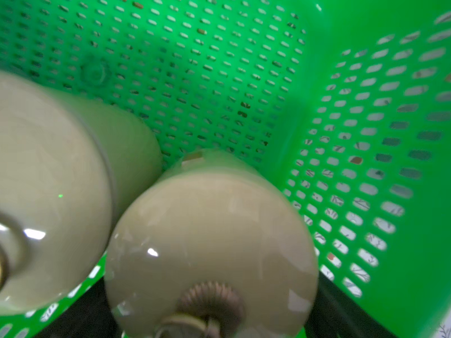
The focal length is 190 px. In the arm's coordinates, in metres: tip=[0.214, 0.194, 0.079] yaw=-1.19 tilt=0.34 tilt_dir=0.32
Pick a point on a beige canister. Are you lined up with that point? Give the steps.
Beige canister: at (209, 228)
Spot straight below the gripper: (212, 219)
Error right in the picture ≈ -0.002 m
Error up in the picture ≈ 0.035 m (as if seen from straight overhead; perspective puts the point's pixel below the landing spot)
Picture right, in the arm's axes = (cos(yaw), sin(yaw)) = (cos(-1.19), sin(-1.19)) = (0.372, -0.928)
Picture up, in the arm's axes = (-sin(yaw), cos(yaw)) = (0.928, 0.372)
Move = error right · picture right + error up · picture up = -0.002 · (0.372, -0.928) + 0.035 · (0.928, 0.372) = (0.032, 0.015) m
Target = tip + move = (0.214, 0.194) + (0.032, 0.015) = (0.246, 0.209) m
Length of the move = √(0.032² + 0.015²) = 0.035 m
Lined up (within 0.02 m)? 0.035 ≥ 0.02, so no
